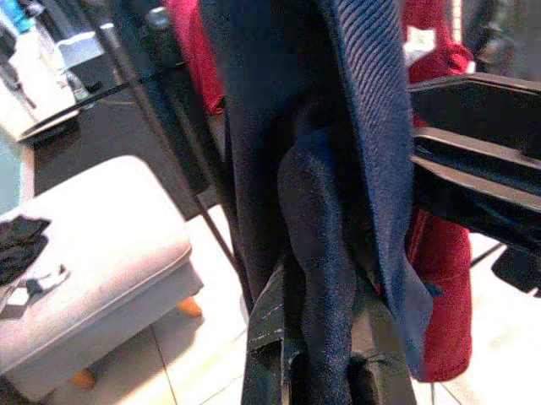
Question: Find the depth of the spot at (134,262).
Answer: ~28.3 in

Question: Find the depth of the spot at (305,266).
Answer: ~2.6 in

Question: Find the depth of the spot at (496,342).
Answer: ~31.0 in

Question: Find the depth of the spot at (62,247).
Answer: ~31.1 in

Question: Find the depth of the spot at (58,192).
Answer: ~38.1 in

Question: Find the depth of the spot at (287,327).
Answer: ~2.5 in

